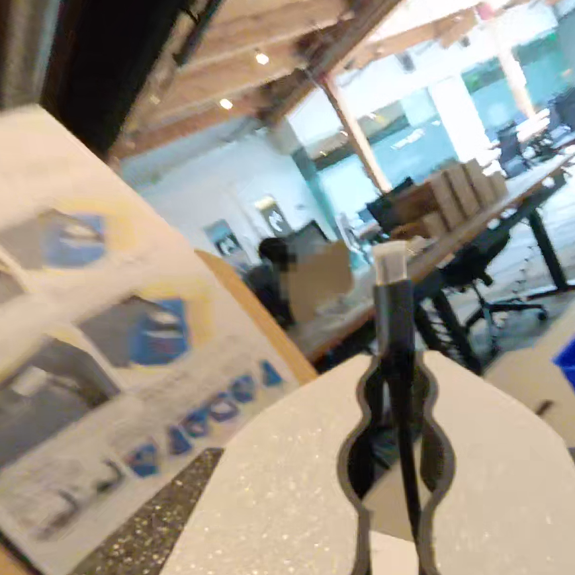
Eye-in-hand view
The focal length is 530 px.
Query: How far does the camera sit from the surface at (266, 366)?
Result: The surface at (266, 366) sits about 57.2 centimeters away.
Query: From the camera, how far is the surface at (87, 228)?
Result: I'd say 59.8 centimeters.
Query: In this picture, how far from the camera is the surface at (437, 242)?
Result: Close to 263.8 centimeters.
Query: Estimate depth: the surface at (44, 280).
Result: The depth is 55.5 centimeters.
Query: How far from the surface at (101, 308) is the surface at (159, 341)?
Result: About 5.8 centimeters, straight-line.
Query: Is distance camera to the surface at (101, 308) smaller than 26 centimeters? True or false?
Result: False.
